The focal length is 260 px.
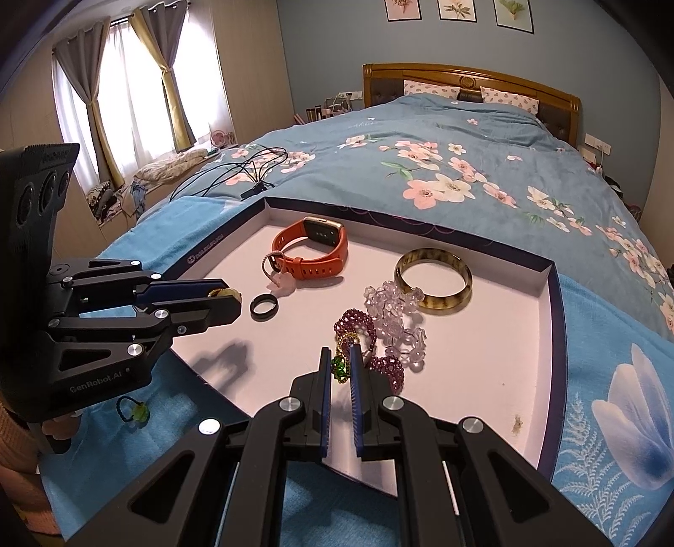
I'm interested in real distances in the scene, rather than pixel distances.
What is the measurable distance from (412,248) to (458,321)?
0.259 ft

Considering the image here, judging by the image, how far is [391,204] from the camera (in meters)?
0.41

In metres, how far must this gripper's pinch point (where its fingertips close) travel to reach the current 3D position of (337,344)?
0.03

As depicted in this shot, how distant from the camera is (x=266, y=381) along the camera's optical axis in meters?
0.15

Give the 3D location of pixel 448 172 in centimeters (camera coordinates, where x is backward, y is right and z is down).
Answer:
(-47.4, 23.4, -25.4)

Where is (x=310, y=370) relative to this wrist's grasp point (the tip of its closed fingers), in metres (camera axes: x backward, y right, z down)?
(-0.022, -0.018, 0.012)

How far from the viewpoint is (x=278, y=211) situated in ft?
0.89

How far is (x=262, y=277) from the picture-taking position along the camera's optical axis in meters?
0.22

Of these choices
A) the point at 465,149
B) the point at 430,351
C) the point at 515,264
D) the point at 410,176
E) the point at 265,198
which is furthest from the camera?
the point at 465,149

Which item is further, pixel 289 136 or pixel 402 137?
pixel 289 136

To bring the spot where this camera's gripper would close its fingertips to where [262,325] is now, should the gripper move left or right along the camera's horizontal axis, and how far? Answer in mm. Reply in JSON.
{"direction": "left", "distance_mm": 56}

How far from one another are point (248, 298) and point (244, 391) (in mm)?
81

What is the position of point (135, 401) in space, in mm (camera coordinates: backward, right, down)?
(-129, -144, 78)

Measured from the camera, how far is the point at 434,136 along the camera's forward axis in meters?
0.69

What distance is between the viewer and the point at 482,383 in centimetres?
13.0

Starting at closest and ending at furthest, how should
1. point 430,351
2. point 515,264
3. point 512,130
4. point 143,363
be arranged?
point 143,363 → point 430,351 → point 515,264 → point 512,130

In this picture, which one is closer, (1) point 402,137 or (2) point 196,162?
(1) point 402,137

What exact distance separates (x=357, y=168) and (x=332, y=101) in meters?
2.21

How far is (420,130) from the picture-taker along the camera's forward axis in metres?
0.73

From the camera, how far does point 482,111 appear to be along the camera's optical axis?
45.80 inches

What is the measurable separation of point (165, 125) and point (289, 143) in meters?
1.80

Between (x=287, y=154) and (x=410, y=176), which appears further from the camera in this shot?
(x=287, y=154)

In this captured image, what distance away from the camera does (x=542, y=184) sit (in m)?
0.55

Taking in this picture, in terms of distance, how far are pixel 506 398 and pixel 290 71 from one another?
3.10 metres

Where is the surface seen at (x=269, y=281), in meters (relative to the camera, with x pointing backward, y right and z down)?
(-0.212, -0.058, -0.008)

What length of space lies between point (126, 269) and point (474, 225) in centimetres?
42.5

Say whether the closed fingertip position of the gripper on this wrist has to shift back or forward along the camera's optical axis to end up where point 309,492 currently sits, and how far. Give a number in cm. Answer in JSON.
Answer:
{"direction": "back", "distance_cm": 2.9}
